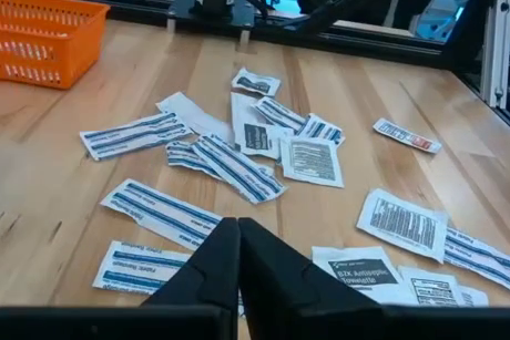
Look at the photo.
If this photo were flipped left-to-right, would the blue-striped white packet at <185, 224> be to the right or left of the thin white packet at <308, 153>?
right
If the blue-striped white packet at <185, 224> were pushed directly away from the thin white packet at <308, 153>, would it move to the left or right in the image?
left
